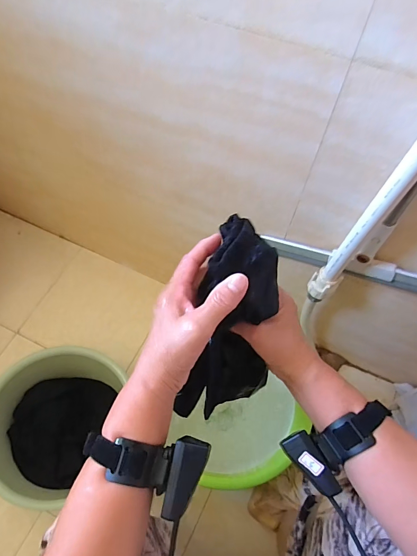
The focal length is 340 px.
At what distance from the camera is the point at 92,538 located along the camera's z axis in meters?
0.216

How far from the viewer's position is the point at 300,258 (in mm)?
604

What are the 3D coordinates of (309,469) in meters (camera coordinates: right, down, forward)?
(0.105, 0.200, 0.320)

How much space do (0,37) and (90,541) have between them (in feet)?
2.265

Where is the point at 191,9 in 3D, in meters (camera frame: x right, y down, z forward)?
(-0.020, -0.274, 0.426)

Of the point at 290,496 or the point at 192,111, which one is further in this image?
the point at 290,496

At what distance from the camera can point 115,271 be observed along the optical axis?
35.78 inches

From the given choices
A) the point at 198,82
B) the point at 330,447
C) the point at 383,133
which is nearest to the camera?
the point at 330,447

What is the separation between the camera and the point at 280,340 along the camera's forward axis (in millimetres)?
353

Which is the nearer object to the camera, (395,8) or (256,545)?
(395,8)

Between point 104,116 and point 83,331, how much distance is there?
0.478m

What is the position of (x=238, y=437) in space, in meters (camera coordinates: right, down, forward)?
(0.063, 0.337, 0.650)

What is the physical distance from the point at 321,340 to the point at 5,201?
0.940 metres

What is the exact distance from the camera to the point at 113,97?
0.555m

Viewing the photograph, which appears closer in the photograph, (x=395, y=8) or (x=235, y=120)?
(x=395, y=8)

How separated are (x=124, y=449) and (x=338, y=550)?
0.282 meters

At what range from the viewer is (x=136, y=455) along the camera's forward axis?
0.827 ft

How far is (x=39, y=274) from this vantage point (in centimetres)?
89.9

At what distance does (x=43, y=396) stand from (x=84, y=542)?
526 millimetres

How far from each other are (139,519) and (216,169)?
19.19 inches

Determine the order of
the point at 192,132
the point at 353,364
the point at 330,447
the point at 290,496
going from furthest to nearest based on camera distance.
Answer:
the point at 353,364
the point at 290,496
the point at 192,132
the point at 330,447

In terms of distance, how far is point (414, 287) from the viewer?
52.4 centimetres

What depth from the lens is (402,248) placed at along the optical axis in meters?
0.517
